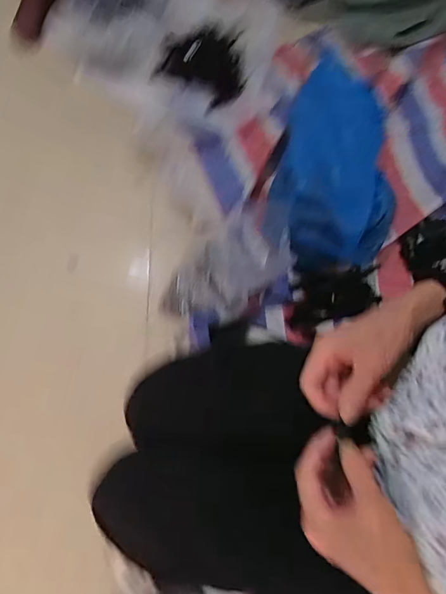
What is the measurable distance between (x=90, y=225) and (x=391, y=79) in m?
0.927

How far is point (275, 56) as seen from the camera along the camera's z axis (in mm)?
1075

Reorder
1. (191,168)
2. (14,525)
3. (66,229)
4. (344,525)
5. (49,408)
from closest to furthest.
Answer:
1. (344,525)
2. (14,525)
3. (49,408)
4. (191,168)
5. (66,229)

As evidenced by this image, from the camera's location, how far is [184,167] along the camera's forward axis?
1.044 metres

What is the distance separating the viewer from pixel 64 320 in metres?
0.949

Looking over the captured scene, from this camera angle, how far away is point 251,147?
3.233 feet

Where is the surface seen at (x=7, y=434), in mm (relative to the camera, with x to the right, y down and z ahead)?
(-480, 307, 897)

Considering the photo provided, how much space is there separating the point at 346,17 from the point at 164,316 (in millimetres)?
1050

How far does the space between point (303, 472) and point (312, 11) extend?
4.784 feet

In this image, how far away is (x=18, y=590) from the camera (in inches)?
30.01

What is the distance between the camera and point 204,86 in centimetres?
114.0

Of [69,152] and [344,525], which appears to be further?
[69,152]

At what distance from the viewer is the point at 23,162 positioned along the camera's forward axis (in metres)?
1.017

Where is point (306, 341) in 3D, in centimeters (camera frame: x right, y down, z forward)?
(18.1, 9.5, 87.2)

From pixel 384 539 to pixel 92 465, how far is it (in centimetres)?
78.5

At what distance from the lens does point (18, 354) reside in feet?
3.027

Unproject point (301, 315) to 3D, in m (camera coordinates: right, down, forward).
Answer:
(0.174, 0.040, 0.888)

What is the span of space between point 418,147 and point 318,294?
0.520m

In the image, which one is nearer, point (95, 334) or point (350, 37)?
point (95, 334)

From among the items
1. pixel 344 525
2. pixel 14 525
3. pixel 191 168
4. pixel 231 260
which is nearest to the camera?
pixel 344 525

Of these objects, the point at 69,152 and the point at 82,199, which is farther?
the point at 82,199

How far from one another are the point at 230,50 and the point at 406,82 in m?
0.487

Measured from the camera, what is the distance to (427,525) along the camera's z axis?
11.82 inches
